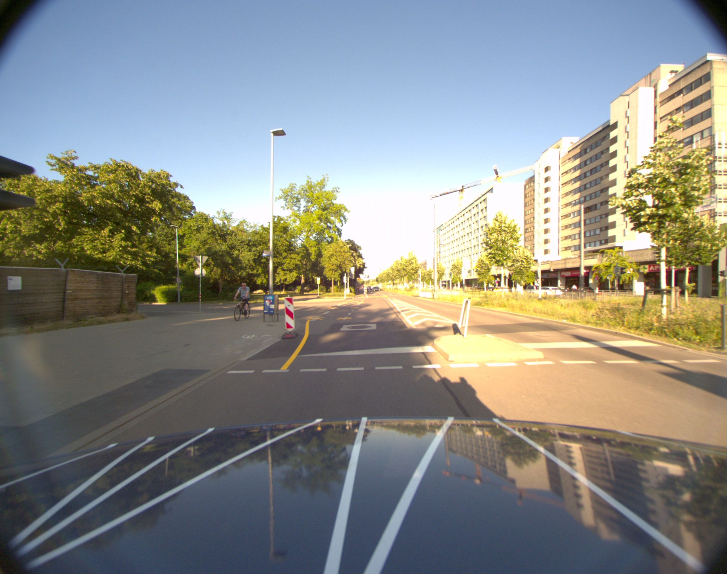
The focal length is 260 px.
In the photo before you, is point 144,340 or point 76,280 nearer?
point 144,340

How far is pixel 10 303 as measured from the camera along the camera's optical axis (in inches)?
319

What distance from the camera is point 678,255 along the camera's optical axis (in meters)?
17.0

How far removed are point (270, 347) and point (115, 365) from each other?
3278 mm

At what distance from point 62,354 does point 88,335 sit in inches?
118

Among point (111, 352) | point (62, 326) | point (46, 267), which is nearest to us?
point (111, 352)

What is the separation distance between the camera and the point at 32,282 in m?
8.73

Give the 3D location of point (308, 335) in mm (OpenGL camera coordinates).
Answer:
(-2040, -1634, -9220)

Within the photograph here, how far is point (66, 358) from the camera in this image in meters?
6.07

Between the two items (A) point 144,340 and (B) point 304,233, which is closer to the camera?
(A) point 144,340

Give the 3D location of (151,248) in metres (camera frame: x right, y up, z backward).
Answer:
(-31.95, 6.14, -38.26)

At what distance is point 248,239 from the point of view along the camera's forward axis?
30688 mm

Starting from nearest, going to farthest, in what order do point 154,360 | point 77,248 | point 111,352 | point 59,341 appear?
point 154,360 < point 111,352 < point 59,341 < point 77,248

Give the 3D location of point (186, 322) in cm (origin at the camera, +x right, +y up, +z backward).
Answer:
(-852, -154, -1217)

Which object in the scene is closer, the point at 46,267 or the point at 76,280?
the point at 76,280

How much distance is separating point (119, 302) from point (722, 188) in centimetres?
7078

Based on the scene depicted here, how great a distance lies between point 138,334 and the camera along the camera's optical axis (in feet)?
29.4

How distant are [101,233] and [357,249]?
46605 mm

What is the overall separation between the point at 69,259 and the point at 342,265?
104 ft

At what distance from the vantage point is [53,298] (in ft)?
30.1

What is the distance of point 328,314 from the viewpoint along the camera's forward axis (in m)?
16.0

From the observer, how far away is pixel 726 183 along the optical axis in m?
36.7

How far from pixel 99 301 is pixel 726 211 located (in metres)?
70.9
